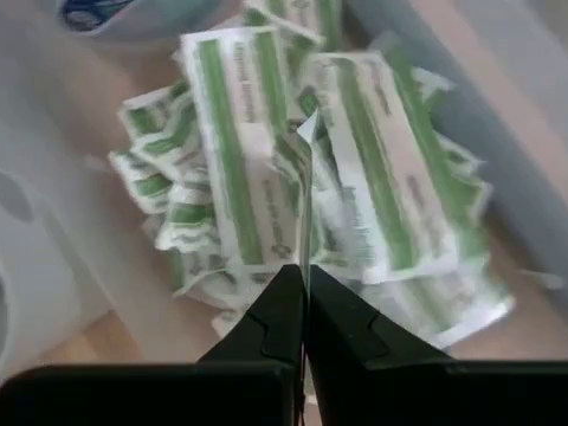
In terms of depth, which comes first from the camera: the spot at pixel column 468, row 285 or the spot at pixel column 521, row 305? The spot at pixel column 468, row 285.
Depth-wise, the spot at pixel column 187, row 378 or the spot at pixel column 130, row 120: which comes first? The spot at pixel column 187, row 378.
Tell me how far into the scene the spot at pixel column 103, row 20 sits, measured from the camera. Approx. 12.7 cm.
